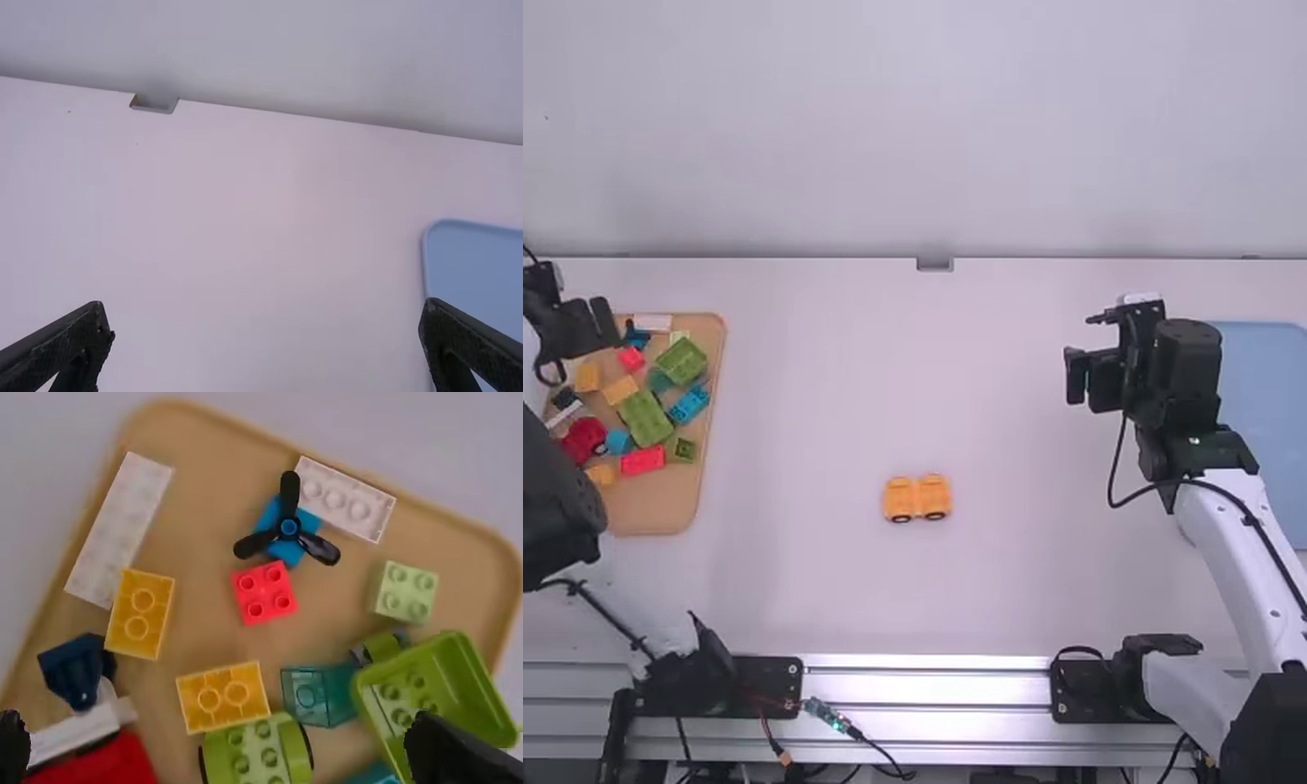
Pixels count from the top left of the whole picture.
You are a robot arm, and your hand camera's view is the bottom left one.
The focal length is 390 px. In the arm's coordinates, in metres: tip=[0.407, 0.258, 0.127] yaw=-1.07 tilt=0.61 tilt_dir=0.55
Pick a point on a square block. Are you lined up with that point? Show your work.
Square block: pixel (265, 592)
Spot straight below the gripper: (222, 686)
Gap right in the picture ≈ 0.026 m
Gap up in the picture ≈ 0.053 m
Picture right, in the arm's axes = (cos(yaw), sin(yaw)) = (cos(-1.07), sin(-1.07)) = (0.480, -0.877)
Picture up, in the arm's axes = (-sin(yaw), cos(yaw)) = (0.877, 0.480)
Move = gap right × picture right + gap up × picture up = 0.026 × (0.480, -0.877) + 0.053 × (0.877, 0.480) = (0.059, 0.003) m
Target = tip + move = (0.407, 0.258) + (0.059, 0.003) = (0.466, 0.261) m
Length of the move = √(0.059² + 0.003²) = 0.059 m
Lined up (within 0.02 m)? 0.059 ≥ 0.02, so no
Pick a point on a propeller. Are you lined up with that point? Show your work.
Propeller: pixel (290, 527)
Spot straight below the gripper: (222, 686)
Gap right in the picture ≈ 0.040 m
Gap up in the picture ≈ 0.090 m
Picture right, in the arm's axes = (cos(yaw), sin(yaw)) = (cos(-1.07), sin(-1.07)) = (0.480, -0.877)
Picture up, in the arm's axes = (-sin(yaw), cos(yaw)) = (0.877, 0.480)
Move = gap right × picture right + gap up × picture up = 0.040 × (0.480, -0.877) + 0.090 × (0.877, 0.480) = (0.098, 0.008) m
Target = tip + move = (0.407, 0.258) + (0.098, 0.008) = (0.505, 0.266) m
Length of the move = √(0.098² + 0.008²) = 0.098 m
Lined up (within 0.02 m)? 0.098 ≥ 0.02, so no
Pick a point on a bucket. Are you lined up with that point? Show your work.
Bucket: pixel (443, 683)
Spot straight below the gripper: (222, 686)
Gap right in the picture ≈ 0.125 m
Gap up in the picture ≈ 0.000 m
Picture right, in the arm's axes = (cos(yaw), sin(yaw)) = (cos(-1.07), sin(-1.07)) = (0.480, -0.877)
Picture up, in the arm's axes = (-sin(yaw), cos(yaw)) = (0.877, 0.480)
Move = gap right × picture right + gap up × picture up = 0.125 × (0.480, -0.877) + 0.000 × (0.877, 0.480) = (0.060, -0.110) m
Target = tip + move = (0.407, 0.258) + (0.060, -0.110) = (0.467, 0.148) m
Length of the move = √(0.060² + (-0.110)²) = 0.125 m
Lined up (within 0.02 m)? 0.125 ≥ 0.02, so no
